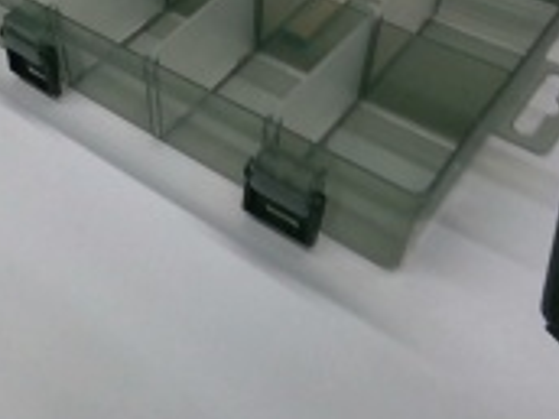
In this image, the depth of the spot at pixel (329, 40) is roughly 0.269 metres.
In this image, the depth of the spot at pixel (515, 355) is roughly 0.225 metres.
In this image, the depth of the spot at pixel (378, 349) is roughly 0.222 metres.
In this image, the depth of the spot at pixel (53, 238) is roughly 0.233 metres.
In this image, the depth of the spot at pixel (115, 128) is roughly 0.266 metres.
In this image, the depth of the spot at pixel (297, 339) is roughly 0.221 metres.
